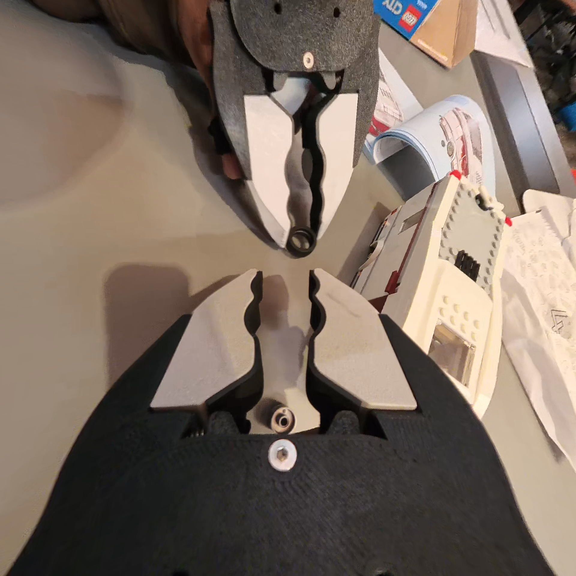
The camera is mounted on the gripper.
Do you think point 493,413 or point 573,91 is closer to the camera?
point 493,413
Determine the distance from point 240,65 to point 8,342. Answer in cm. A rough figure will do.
about 19 cm
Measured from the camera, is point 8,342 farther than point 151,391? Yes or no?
yes
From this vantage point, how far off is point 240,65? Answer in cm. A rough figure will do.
about 12 cm
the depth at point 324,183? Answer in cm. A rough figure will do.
about 16 cm
